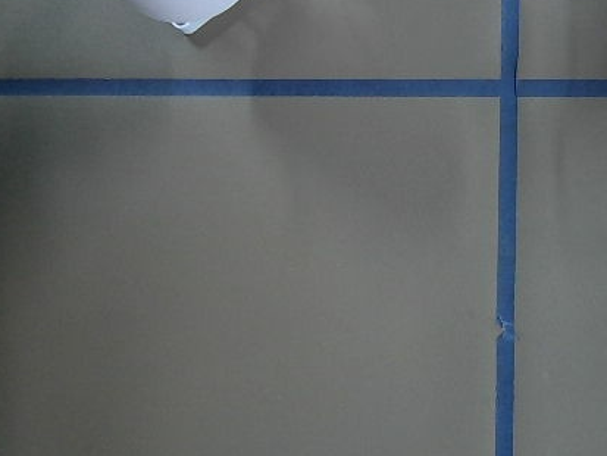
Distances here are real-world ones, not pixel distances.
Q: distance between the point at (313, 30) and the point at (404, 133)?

7.8 cm.

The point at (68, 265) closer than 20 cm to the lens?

No.

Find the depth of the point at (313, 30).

38.5 cm.

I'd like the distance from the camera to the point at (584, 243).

36.8 cm.

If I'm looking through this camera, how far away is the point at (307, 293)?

39.2 cm.

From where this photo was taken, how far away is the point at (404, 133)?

38.0 cm.

